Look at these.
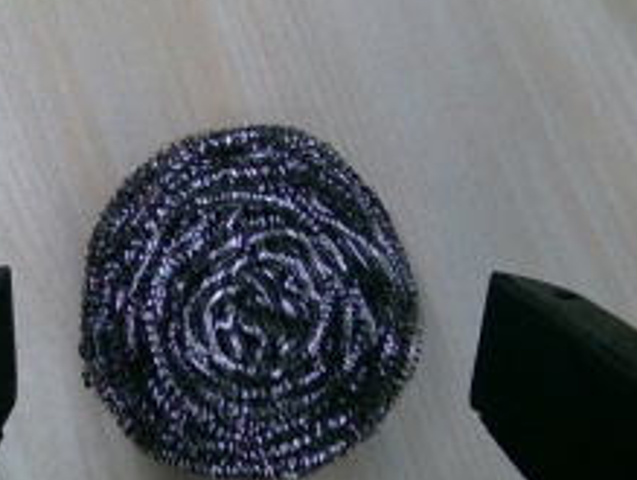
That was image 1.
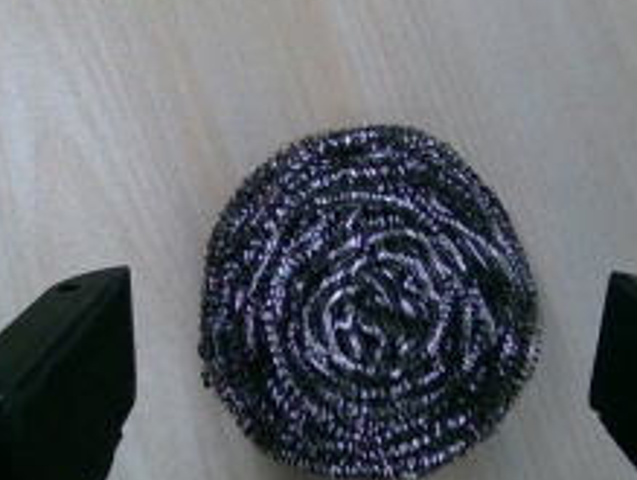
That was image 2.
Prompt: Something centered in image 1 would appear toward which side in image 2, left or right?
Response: Right

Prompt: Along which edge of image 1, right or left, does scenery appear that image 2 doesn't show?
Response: Right

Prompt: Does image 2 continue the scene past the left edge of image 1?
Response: Yes

